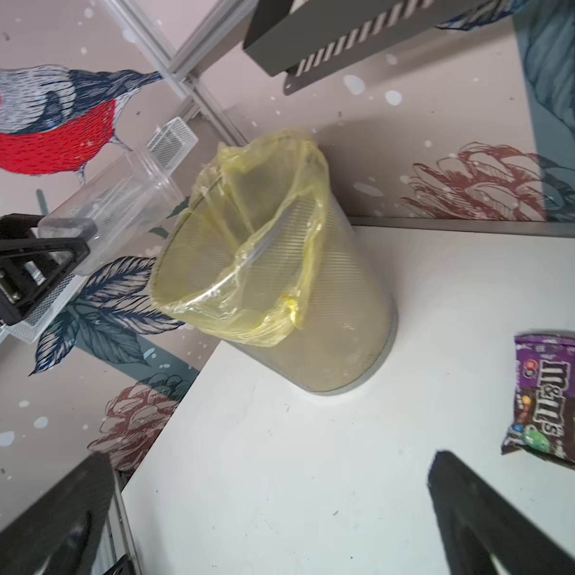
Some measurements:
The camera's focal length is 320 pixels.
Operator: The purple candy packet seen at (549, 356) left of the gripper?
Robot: nope
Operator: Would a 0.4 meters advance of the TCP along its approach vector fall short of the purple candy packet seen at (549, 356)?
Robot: nope
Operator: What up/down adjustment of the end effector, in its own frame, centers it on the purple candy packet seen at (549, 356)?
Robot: 0.122 meters down
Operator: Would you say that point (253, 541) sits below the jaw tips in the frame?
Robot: yep
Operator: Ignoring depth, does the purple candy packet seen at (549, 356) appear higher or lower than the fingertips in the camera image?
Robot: higher
